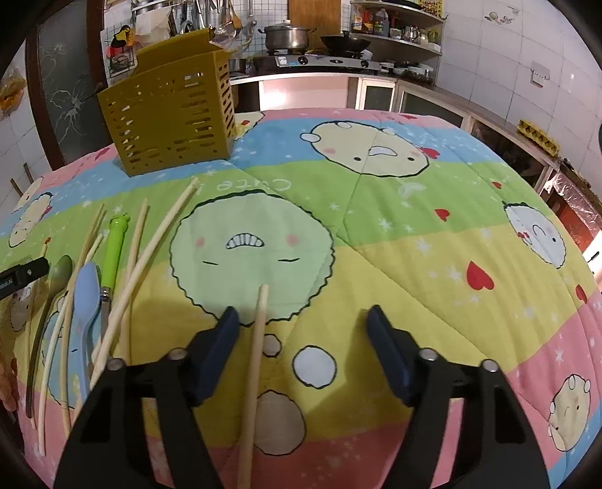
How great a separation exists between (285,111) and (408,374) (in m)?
0.374

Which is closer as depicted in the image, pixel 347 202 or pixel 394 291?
pixel 394 291

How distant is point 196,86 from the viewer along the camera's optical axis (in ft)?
0.574

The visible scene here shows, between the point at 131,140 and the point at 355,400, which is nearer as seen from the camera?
the point at 355,400

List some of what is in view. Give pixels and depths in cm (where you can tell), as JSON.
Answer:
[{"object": "blue spoon", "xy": [85, 301]}, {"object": "green-handled utensil", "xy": [115, 252], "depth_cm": 14.2}, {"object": "yellow slotted holder", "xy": [173, 109], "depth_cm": 18.9}, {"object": "grey-green spoon", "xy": [57, 286]}, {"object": "lone chopstick", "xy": [256, 354], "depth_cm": 10.8}]

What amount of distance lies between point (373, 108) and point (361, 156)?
4.342 feet

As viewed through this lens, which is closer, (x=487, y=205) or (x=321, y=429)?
(x=321, y=429)

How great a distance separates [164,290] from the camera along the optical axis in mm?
129

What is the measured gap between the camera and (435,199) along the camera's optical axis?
0.605 feet

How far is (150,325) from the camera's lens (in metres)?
0.113

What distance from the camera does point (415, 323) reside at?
0.117 m

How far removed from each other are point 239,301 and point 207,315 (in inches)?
0.81

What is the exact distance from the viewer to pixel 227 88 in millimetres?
223

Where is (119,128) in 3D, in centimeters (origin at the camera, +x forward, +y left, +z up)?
(18.3, 21.7, 14.2)

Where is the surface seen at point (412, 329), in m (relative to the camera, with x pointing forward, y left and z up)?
(0.114, -0.062, -0.047)

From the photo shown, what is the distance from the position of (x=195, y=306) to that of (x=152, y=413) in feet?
0.235

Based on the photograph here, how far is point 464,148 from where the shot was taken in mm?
267

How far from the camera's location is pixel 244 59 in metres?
1.046
